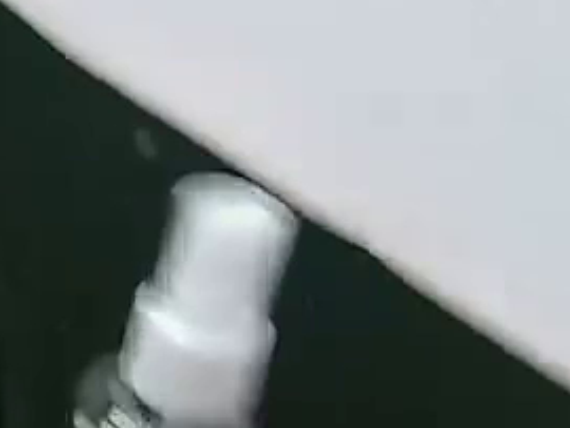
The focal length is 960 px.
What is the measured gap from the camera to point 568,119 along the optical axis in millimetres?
378

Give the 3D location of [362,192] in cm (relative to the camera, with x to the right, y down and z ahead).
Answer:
(3.3, -0.9, 43.3)

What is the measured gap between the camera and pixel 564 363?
1.331ft

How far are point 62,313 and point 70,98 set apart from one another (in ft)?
0.46

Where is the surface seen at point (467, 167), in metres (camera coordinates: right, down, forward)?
(0.072, -0.019, 0.406)

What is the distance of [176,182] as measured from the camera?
399mm

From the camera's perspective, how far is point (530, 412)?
0.36m

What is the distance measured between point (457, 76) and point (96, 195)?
0.15 metres

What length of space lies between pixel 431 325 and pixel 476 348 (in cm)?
1.8

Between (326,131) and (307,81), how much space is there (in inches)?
0.94

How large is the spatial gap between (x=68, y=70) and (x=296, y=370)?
19.4cm

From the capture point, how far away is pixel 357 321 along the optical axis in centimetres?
36.7

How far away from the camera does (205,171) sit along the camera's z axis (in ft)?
1.36

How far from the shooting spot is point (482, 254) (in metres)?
0.41

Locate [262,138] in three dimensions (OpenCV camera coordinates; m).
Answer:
(-0.010, -0.035, 0.451)

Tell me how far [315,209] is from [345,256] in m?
0.04

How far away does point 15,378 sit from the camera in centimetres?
28.9

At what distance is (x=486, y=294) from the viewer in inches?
16.38
